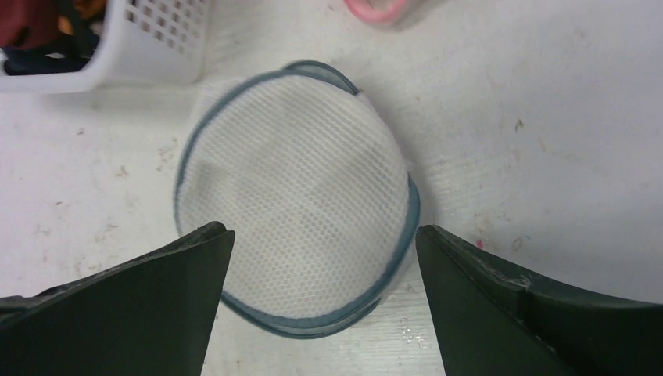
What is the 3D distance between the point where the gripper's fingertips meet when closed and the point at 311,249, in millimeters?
72

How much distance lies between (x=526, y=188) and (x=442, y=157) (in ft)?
0.170

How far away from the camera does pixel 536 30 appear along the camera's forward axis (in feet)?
0.653

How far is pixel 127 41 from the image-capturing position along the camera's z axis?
0.710 ft

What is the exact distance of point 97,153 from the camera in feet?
1.246

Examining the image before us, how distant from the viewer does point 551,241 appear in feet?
0.620

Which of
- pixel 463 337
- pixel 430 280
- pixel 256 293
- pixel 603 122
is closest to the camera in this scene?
pixel 463 337

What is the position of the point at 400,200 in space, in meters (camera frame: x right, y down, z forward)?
(0.041, 0.008, 0.196)

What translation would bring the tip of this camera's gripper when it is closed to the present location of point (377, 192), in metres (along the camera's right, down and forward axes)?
(0.032, -0.015, 0.052)

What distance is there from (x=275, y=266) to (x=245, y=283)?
2.4 centimetres

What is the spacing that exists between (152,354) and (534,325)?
88 mm

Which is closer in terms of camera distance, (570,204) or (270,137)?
(570,204)

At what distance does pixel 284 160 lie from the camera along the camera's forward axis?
0.733ft

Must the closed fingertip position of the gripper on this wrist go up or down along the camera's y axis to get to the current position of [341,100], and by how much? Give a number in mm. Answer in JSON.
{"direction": "up", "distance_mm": 71}

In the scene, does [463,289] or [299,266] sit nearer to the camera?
[463,289]

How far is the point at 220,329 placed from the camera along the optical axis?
11.29 inches

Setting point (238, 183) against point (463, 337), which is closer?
point (463, 337)

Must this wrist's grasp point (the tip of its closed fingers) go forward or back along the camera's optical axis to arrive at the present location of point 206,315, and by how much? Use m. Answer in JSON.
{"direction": "back", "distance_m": 0.027}

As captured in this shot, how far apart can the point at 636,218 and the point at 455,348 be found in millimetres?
142

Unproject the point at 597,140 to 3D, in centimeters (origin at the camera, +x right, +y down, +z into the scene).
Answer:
(14.7, -2.6, 18.3)

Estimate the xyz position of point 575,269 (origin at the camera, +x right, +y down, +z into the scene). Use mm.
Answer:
(135, 45, 184)

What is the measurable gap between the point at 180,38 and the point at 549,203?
28.7 cm

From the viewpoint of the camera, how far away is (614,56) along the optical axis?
0.597 feet

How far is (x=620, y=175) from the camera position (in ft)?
0.583

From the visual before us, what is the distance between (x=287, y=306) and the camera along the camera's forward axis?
21.7 centimetres

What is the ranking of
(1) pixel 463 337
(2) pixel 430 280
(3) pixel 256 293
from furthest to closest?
(3) pixel 256 293 > (2) pixel 430 280 > (1) pixel 463 337
